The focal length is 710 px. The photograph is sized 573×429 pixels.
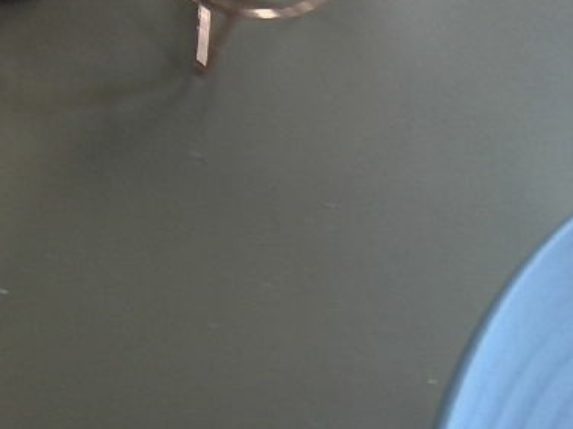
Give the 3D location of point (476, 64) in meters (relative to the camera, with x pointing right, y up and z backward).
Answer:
(0.089, 0.070, -0.327)

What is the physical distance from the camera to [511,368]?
0.18 m

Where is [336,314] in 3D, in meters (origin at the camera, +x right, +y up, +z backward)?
(0.020, -0.040, -0.282)

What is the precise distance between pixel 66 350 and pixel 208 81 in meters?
0.11

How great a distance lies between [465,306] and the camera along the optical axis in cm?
30.0

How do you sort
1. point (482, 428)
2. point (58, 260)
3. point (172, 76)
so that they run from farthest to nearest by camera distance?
point (172, 76) → point (58, 260) → point (482, 428)

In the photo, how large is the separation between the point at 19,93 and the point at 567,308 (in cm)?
19.9

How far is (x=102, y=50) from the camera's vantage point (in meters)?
0.28

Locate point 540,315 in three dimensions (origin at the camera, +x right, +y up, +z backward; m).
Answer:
(0.068, -0.027, -0.185)

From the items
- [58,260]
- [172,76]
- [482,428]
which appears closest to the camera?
[482,428]

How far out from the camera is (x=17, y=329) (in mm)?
247

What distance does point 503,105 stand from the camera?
12.90 inches

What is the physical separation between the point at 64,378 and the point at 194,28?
14.1 cm

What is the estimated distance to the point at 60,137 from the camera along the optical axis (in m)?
0.26

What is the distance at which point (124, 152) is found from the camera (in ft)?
0.89

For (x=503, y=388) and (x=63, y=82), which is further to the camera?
(x=63, y=82)

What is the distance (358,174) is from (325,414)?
0.10 metres

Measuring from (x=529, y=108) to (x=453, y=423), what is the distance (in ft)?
0.69

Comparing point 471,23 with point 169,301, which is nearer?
point 169,301

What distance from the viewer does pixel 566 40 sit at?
34.8 centimetres

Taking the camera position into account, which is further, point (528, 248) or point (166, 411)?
point (528, 248)

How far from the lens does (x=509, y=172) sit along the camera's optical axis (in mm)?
321

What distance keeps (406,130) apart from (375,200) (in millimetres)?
36
